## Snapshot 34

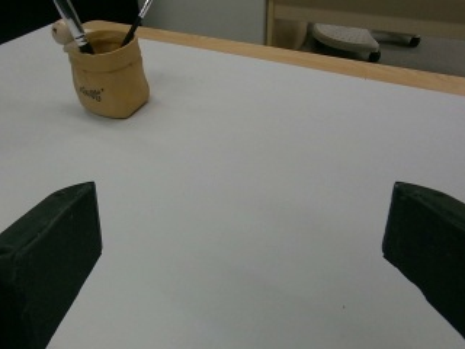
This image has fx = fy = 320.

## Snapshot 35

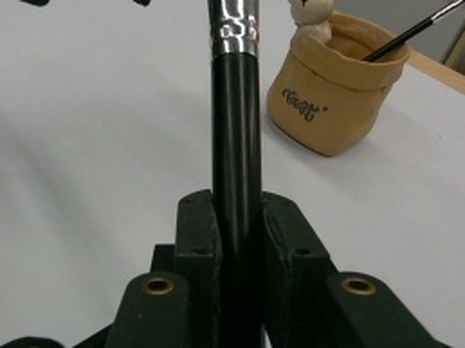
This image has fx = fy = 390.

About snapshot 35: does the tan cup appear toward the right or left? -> right
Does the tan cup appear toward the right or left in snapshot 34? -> left
